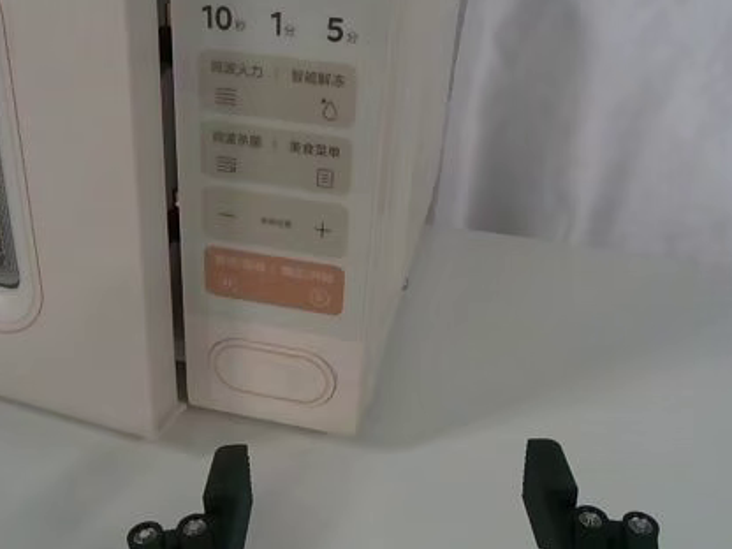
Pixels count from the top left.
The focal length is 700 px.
<question>If you measured the button with a tape, what would you get along its longest side?</question>
<answer>5.7 centimetres</answer>
<question>Report the point-to-point distance between the button at (273, 373) and the door at (73, 73).</question>
<answer>14.8 centimetres</answer>
<question>From where this photo was taken, how far away is the button?</question>
<answer>30.5 centimetres</answer>
